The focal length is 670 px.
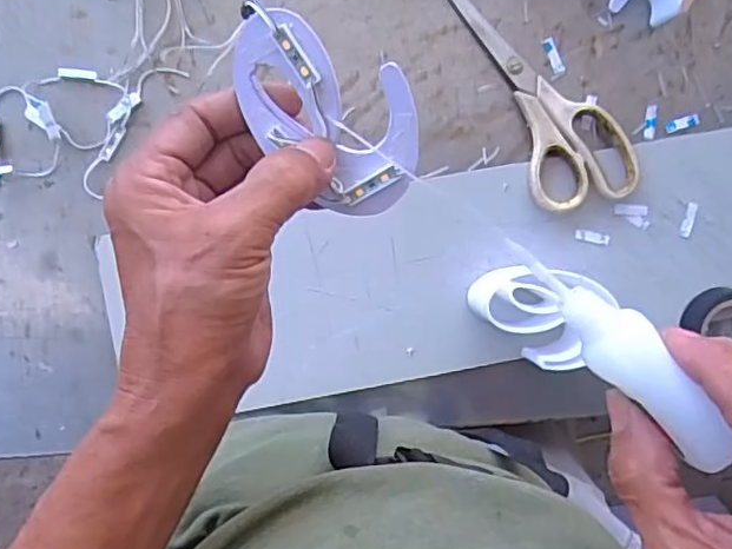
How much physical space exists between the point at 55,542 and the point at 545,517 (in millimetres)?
207

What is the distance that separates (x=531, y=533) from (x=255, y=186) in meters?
0.192

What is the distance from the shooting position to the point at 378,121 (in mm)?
476

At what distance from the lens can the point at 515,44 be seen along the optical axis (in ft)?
1.595

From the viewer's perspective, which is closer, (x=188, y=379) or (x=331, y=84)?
(x=188, y=379)

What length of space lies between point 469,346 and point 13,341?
320 mm

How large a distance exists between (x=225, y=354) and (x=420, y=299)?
0.823 feet

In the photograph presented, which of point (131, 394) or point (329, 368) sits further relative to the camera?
point (329, 368)

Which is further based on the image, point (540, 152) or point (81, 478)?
point (540, 152)

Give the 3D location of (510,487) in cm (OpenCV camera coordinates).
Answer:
(6.6, 9.8, 31.4)

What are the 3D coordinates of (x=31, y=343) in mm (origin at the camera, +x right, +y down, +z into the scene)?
(-233, 48, 460)

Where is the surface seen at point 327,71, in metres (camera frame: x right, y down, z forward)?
(-0.016, -0.083, 0.272)

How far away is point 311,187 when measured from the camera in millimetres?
261

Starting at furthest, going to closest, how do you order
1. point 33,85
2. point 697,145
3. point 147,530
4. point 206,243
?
point 697,145
point 33,85
point 147,530
point 206,243

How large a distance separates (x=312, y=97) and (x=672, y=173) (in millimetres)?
334

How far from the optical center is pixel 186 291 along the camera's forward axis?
24.1cm

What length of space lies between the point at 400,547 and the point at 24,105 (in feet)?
1.240

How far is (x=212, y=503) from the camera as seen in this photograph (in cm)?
34.0

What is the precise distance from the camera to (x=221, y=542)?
0.292 m

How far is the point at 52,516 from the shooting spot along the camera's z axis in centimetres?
25.1

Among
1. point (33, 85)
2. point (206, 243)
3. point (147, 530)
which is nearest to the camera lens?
point (206, 243)

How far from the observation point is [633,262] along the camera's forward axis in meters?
0.499

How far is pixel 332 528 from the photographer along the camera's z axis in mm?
282
